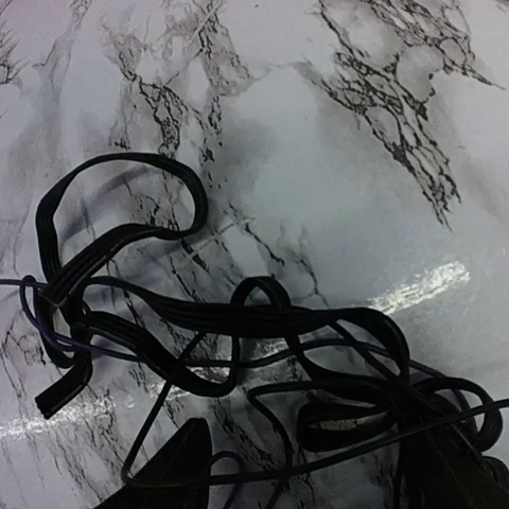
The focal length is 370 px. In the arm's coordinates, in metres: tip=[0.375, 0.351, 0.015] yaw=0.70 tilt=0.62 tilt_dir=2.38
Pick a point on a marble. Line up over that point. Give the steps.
Marble: pixel (435, 163)
Spot straight below the gripper: (310, 432)
Offset right in the image ≈ 0.040 m
Offset up in the image ≈ 0.080 m
Image right, in the arm's axes = (cos(yaw), sin(yaw)) = (cos(0.70), sin(0.70)) = (0.765, 0.644)
Image up, in the arm's axes = (-sin(yaw), cos(yaw)) = (-0.644, 0.765)
Move = offset right × image right + offset up × image up = 0.040 × (0.765, 0.644) + 0.080 × (-0.644, 0.765) = (-0.021, 0.087) m
Goal = tip + move = (0.375, 0.351) + (-0.021, 0.087) = (0.354, 0.438) m
Distance to move = √((-0.021)² + 0.087²) = 0.089 m
Lined up before the move (within 0.02 m)? 0.089 ≥ 0.02, so no
